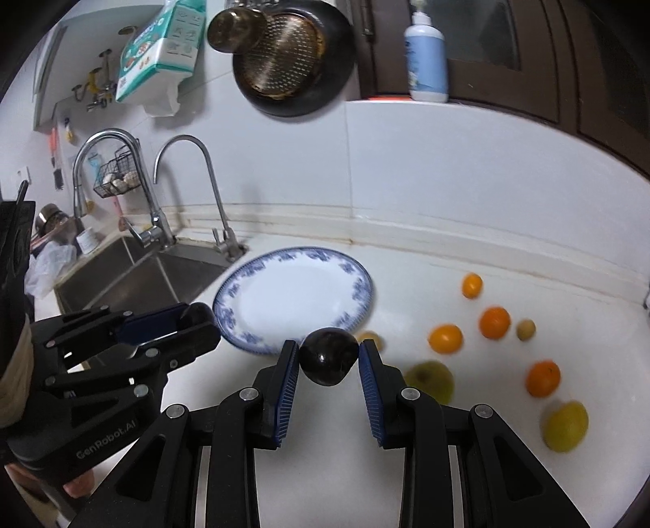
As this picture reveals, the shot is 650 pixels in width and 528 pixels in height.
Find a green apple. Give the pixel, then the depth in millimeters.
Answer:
(432,380), 178 millimeters

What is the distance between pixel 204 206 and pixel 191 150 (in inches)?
6.07

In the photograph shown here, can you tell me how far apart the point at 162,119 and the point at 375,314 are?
690mm

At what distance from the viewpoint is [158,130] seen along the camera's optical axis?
18.64 inches

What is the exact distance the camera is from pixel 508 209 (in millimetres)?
307

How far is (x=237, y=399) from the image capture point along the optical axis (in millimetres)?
71

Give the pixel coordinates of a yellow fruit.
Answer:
(566, 425)

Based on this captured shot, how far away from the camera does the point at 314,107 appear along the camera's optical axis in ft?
1.071

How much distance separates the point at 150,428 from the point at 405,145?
1.324 ft

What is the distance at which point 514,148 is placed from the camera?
24.9 centimetres

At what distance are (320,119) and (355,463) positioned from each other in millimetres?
450

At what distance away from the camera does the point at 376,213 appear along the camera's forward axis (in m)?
0.414

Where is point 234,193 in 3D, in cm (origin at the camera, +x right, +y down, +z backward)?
(-21.2, -19.1, -51.2)

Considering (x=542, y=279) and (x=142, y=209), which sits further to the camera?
(x=142, y=209)

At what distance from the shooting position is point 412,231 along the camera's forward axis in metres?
0.392

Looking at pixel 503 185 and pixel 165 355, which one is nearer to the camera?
pixel 165 355

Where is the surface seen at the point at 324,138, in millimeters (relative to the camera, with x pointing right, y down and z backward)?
(-6, -231, -367)

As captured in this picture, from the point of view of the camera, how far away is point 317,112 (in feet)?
1.118

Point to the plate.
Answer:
(284,292)
